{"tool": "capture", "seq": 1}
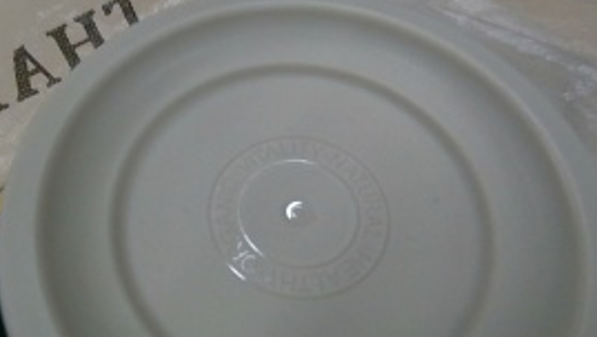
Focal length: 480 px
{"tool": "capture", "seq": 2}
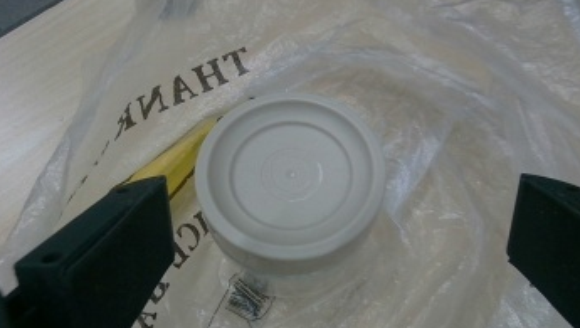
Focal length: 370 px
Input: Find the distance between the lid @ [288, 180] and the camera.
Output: 154 mm
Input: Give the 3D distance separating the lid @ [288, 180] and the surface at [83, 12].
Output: 305 mm
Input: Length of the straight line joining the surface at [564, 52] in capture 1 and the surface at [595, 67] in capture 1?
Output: 10 mm
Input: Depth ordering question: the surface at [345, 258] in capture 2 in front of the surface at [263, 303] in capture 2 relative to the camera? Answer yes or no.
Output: Yes
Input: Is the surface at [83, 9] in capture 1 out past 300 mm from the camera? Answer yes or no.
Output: No
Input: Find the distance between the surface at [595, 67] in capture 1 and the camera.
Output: 157 mm
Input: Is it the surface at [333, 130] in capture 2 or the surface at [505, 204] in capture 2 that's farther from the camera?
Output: The surface at [505, 204] in capture 2
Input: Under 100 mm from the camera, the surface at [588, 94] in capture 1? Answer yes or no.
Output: No
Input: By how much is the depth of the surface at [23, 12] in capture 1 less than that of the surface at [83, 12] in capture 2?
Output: 199 mm
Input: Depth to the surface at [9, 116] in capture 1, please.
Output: 152 mm
